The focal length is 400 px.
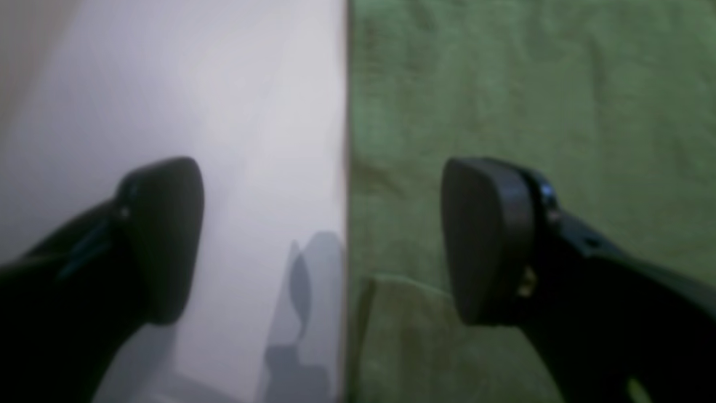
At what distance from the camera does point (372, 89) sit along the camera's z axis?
0.202m

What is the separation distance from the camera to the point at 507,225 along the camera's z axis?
0.072 m

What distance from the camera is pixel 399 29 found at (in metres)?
0.205

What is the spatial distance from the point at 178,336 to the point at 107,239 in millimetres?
146

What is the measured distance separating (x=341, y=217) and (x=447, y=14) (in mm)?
117

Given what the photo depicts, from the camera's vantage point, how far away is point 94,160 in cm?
19.3

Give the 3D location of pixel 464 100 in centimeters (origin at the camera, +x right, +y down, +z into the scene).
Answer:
(5.3, -5.1, 20.2)

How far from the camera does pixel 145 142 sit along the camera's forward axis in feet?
0.640

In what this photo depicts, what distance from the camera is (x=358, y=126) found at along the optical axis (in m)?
0.199

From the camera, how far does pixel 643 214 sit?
0.204 meters

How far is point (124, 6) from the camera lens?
199 mm

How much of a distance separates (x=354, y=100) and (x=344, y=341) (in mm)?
120

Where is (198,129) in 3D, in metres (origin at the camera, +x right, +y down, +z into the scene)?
(-0.082, -0.037, 0.197)

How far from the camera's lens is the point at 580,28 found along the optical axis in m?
0.206

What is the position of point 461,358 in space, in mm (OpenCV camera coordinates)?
(49, 75, 192)

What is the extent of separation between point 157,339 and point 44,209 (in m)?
0.088

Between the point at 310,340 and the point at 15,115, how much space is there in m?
0.191

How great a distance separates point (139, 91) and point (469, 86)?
0.169 metres
